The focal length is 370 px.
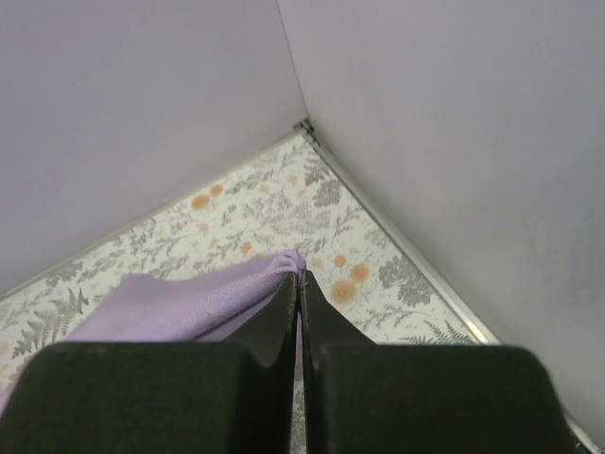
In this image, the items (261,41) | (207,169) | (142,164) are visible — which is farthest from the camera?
(207,169)

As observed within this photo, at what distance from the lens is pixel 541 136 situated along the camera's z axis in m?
0.274

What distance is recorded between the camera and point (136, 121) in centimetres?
64.3

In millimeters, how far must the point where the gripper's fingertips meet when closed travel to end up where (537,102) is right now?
231

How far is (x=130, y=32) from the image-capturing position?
547 mm

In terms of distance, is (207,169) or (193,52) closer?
(193,52)

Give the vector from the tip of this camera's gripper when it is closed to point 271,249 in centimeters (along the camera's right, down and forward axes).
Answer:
(-5.3, 1.2, 49.9)

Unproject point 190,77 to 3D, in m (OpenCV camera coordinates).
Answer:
(-0.193, -0.264, 0.633)

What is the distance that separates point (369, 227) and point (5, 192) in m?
0.621

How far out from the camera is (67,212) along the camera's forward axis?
27.59 inches

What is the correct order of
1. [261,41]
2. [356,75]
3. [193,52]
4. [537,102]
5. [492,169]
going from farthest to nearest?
1. [261,41]
2. [193,52]
3. [356,75]
4. [492,169]
5. [537,102]

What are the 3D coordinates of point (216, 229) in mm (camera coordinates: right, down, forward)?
(-162, -4, 701)

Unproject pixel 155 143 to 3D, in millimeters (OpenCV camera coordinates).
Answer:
(-274, -163, 687)

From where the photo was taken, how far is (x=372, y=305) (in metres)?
0.552

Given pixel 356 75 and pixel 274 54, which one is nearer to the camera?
pixel 356 75

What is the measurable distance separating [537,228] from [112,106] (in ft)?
2.054

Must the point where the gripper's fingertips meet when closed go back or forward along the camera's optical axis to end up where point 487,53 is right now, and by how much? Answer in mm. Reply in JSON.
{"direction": "forward", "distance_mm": 129}

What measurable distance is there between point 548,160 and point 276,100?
1.851ft

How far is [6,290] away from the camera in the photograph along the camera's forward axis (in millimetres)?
752

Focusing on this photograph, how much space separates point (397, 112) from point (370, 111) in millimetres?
71

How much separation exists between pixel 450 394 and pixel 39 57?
2.203 feet

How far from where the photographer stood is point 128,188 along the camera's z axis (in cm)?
72.5

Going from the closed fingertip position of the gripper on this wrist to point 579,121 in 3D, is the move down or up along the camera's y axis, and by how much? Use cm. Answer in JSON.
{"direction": "up", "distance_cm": 9.1}

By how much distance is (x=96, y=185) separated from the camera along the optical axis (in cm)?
69.2

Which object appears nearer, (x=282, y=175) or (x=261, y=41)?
(x=261, y=41)

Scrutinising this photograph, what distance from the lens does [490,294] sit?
1.537ft

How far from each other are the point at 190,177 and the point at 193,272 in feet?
0.732
